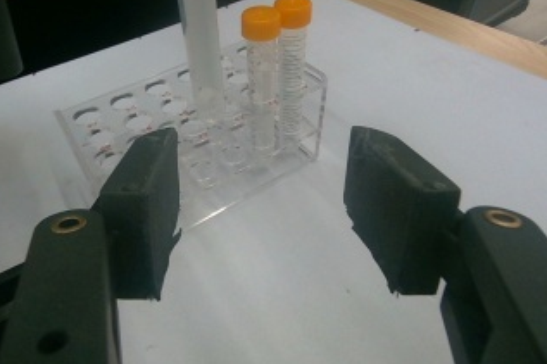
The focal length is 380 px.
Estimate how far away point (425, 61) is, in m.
0.37
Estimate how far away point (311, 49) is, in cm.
40.0
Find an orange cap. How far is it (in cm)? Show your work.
Location: (294, 6)
Endpoints: (280, 12), (311, 12)
Span in pixels = 311 − 280 = 31 px
Real span ≈ 1.7 cm
Depth = focal length × real span ÷ span in pixels = 380 × 1.7 ÷ 31 = 20.8 cm
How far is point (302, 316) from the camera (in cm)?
20.3
